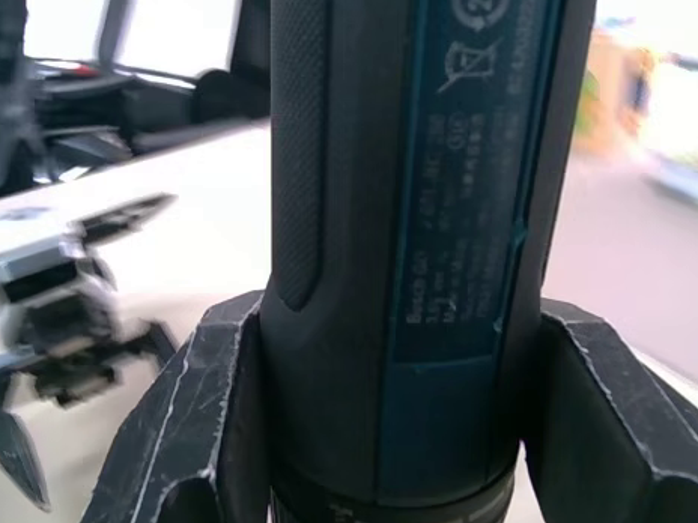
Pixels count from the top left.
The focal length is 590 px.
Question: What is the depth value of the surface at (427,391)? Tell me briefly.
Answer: In camera coordinates, the surface at (427,391) has a depth of 6.9 centimetres.

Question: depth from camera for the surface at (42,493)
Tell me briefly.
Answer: Seen from the camera, the surface at (42,493) lies at a depth of 32.3 centimetres.

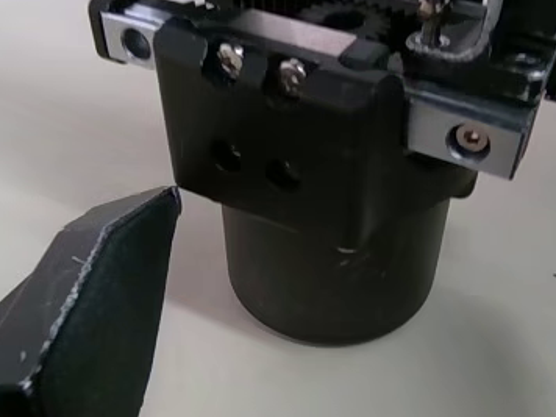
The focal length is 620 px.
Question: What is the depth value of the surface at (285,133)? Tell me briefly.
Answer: In camera coordinates, the surface at (285,133) has a depth of 8.5 centimetres.

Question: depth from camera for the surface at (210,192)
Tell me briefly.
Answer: Seen from the camera, the surface at (210,192) lies at a depth of 10.1 centimetres.

